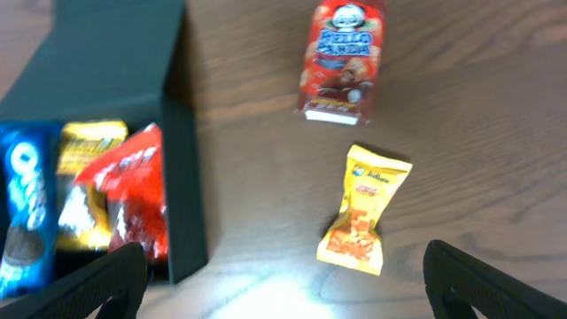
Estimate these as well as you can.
To stop the blue packet at (28, 138) from being pushed sideways into the yellow-orange packet at (376, 173), which side of the blue packet at (28, 138) should a stopper go on, right or left, as the camera sees it?
Right

If one person said the yellow-orange packet at (376, 173) is left of the blue packet at (28, 138) and another said the blue packet at (28, 138) is left of the yellow-orange packet at (376, 173), which claim would be wrong, the first claim or the second claim?
The first claim

